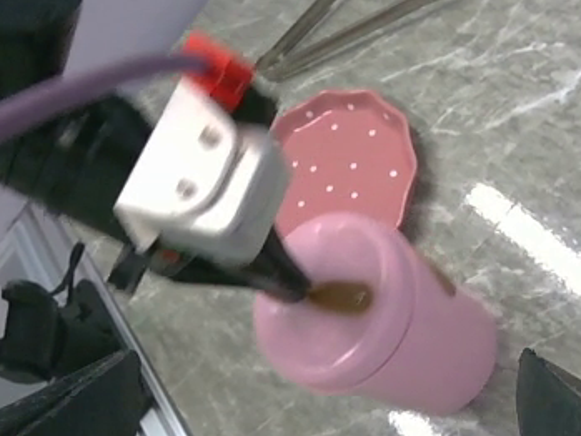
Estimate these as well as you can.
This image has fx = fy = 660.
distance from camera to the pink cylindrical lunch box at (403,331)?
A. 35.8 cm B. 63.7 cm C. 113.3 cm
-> A
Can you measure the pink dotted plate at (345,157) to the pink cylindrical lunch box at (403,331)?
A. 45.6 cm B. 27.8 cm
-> B
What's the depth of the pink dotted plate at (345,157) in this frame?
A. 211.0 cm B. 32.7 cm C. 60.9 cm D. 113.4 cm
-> C
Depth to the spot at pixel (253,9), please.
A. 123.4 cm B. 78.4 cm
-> B
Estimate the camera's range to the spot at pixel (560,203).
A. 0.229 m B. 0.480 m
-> B
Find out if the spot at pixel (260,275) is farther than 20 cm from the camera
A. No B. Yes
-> B
